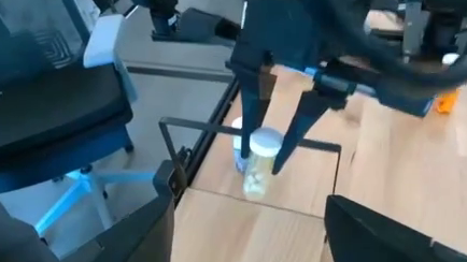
For the small medicine bottle near (266, 137), what's the left/right correction for the gripper? Tell me briefly.
Answer:
Should be 3.0 centimeters to the right.
Quick check: fingertips to the small medicine bottle near (266, 137), along the approach axis, how far? Answer in a sentence.
Answer:
That'd be 16.1 centimeters.
